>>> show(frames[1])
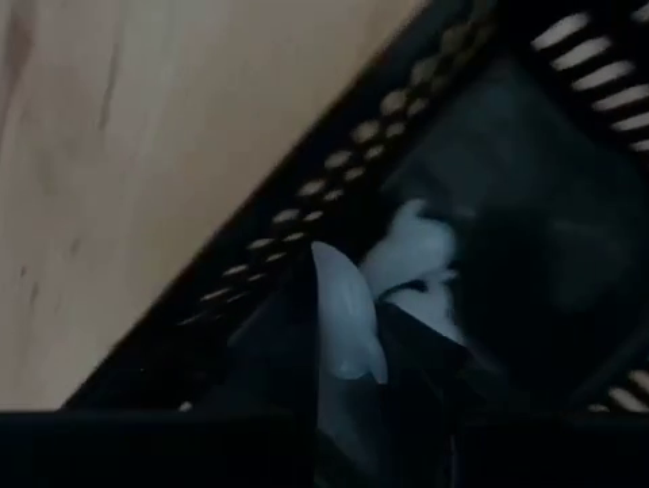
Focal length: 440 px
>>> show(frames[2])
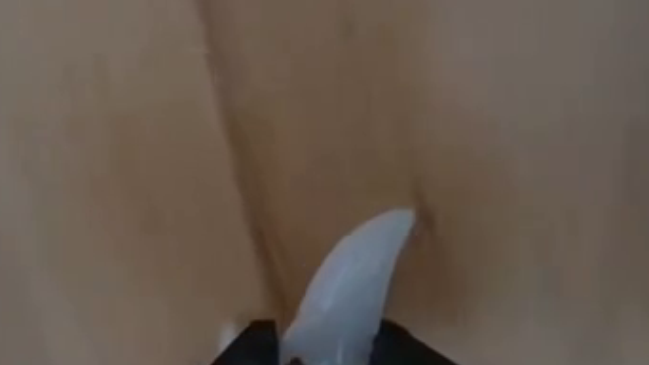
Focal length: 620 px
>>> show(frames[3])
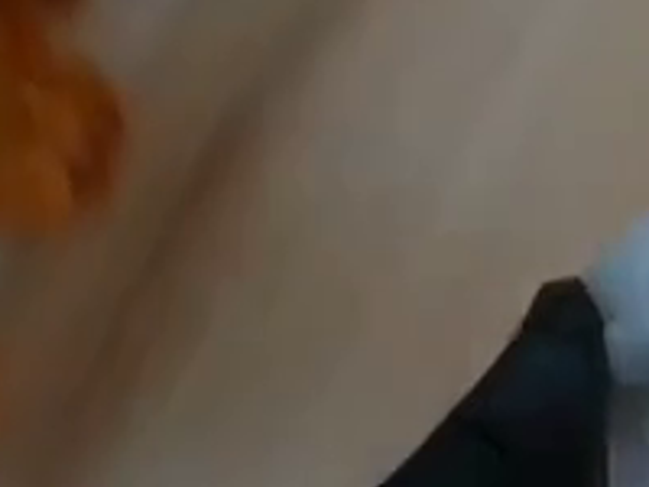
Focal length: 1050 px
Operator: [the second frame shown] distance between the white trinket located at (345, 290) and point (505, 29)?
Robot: approximately 0.050 m
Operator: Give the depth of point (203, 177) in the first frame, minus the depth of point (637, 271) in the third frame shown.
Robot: 0.021 m
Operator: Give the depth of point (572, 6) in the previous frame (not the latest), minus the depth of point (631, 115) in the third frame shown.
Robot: -0.056 m
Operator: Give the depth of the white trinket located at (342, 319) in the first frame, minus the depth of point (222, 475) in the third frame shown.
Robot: -0.056 m
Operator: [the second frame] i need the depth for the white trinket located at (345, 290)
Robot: approximately 0.108 m
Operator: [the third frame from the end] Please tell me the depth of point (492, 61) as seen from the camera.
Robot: approximately 0.107 m
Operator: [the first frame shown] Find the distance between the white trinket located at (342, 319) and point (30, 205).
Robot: approximately 0.095 m
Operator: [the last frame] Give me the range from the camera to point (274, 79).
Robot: approximately 0.150 m
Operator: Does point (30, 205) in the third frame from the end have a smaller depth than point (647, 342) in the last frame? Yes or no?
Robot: no
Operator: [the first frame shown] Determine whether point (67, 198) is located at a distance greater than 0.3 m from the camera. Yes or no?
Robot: no
